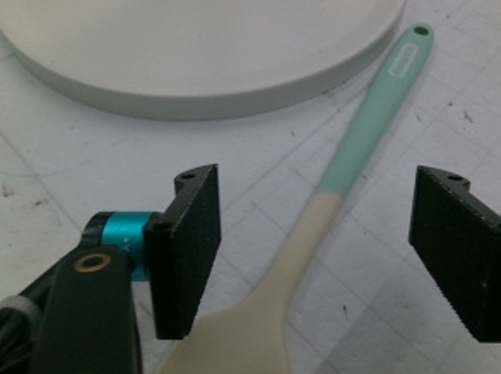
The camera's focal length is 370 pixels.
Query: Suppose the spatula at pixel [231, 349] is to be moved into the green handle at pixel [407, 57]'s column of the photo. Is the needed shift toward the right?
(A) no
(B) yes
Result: (B) yes
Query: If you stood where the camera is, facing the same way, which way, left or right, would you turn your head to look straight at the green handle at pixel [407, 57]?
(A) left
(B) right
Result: (B) right
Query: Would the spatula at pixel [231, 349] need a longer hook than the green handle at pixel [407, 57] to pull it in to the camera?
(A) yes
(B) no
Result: (B) no
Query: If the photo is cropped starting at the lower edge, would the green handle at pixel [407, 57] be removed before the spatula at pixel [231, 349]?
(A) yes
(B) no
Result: (B) no
